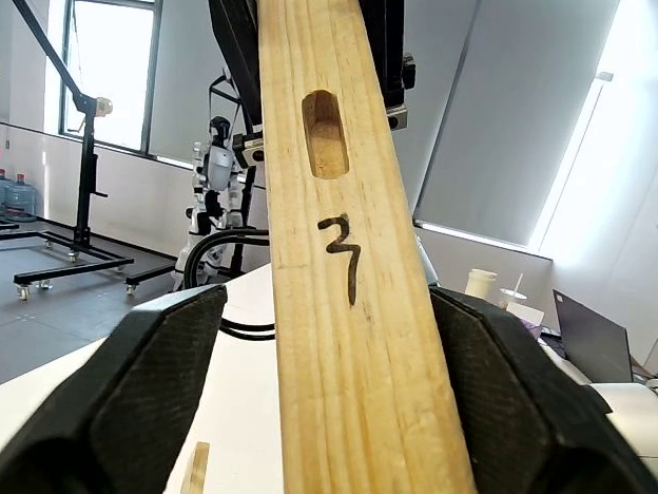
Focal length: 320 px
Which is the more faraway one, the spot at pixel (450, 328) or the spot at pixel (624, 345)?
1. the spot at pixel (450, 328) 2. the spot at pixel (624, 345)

2

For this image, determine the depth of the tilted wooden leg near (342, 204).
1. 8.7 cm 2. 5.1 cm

1

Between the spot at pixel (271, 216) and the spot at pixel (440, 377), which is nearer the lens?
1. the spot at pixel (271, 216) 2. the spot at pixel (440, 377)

2

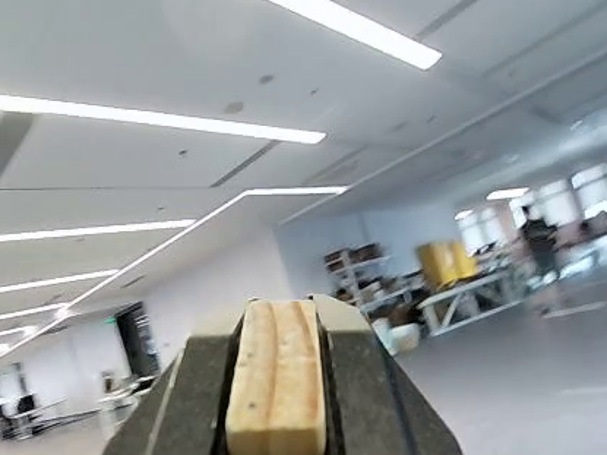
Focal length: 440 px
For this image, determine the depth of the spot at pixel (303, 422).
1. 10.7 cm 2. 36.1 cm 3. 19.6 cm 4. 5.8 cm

4

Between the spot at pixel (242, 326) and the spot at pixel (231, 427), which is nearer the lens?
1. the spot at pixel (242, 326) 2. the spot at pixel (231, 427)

2

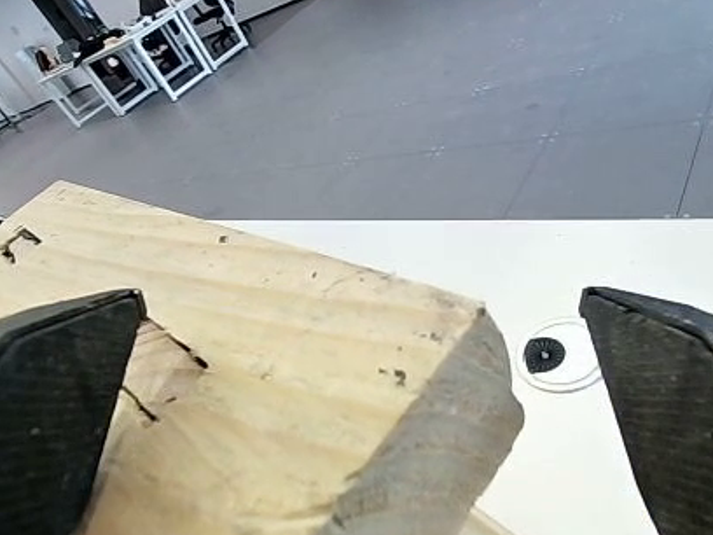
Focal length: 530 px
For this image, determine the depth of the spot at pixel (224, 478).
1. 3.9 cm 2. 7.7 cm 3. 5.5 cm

2

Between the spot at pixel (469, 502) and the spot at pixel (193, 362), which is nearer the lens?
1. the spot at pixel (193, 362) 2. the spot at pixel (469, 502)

2

